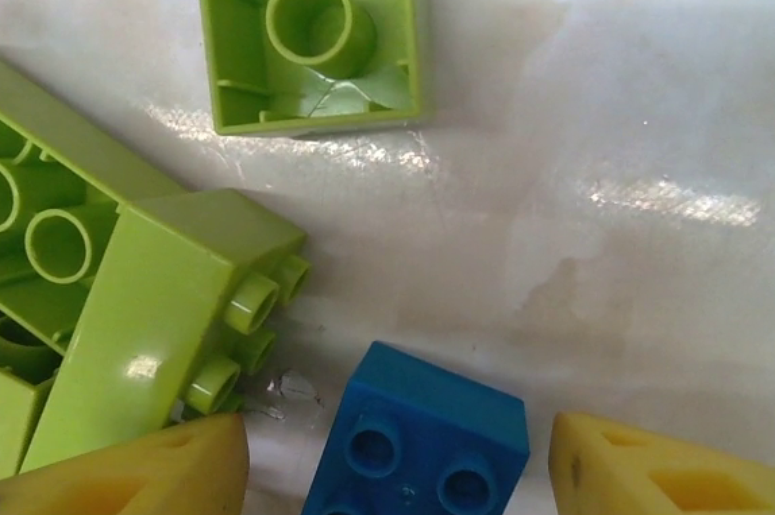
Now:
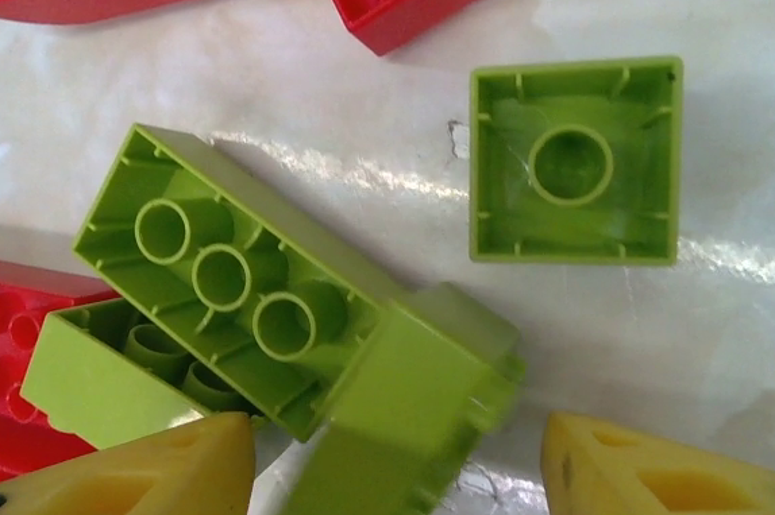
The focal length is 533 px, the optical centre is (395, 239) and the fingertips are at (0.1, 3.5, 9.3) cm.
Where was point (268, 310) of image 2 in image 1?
[41, 229]
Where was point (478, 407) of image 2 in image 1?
[239, 310]
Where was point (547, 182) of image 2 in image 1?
[293, 43]
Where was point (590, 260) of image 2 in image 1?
[342, 123]
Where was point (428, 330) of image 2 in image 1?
[160, 228]
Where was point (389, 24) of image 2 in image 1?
out of view
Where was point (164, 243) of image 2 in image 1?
out of view
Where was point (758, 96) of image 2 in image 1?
out of view
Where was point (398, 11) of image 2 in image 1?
out of view
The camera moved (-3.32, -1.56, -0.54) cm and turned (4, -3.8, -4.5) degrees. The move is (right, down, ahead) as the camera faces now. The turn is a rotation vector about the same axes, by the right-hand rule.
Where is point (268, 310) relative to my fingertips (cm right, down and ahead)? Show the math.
Match in image 1: (41, 229)
Lens distortion: small
With the camera's turn undone = (41, 229) rotated by (-4, 3.8, 4.5) degrees = (90, 241)
Shift in x = 90 - 268 = -178 px
Pixels from centre = 90 - 395 = -305 px
Depth = (focal length * move right - pixels from centre * move ahead) / shift = (533 * (-3.32) - (-305) * (-0.54)) / (-178) = (-1769.56 - 164.7) / (-178) = -1934.26 / (-178) = 10.9 cm
Right of the camera = (x - centre x) * depth / focal length = (268 - 395) * 10.9 / 533 = -2.6 cm
Down from the camera = (y - centre y) * depth / focal length = (310 - 239) * 10.9 / 533 = 1.5 cm
From the fingertips = (right, down, depth) - fingertips = (-2.6, 1.5, 10.9) - (0.1, 3.5, 9.3) = (-2.7, -2.0, 1.6) cm
Between the fingers? no
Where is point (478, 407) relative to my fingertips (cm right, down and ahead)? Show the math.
Match in image 1: (239, 310)
Lens distortion: small
With the camera's turn undone = (239, 310) rotated by (-4, 3.8, 4.5) degrees = (269, 336)
Shift in x = 269 - 478 = -209 px
Pixels from centre = 269 - 395 = -126 px
Depth = (focal length * move right - pixels from centre * move ahead) / shift = (533 * (-3.32) - (-126) * (-0.54)) / (-209) = (-1769.56 - 68.04) / (-209) = -1837.6 / (-209) = 8.8 cm
Right of the camera = (x - centre x) * depth / focal length = (478 - 395) * 8.8 / 533 = 1.4 cm
Down from the camera = (y - centre y) * depth / focal length = (407 - 239) * 8.8 / 533 = 2.8 cm
From the fingertips = (right, down, depth) - fingertips = (1.4, 2.8, 8.8) - (0.1, 3.5, 9.3) = (1.3, -0.7, -0.5) cm
Between the fingers? yes
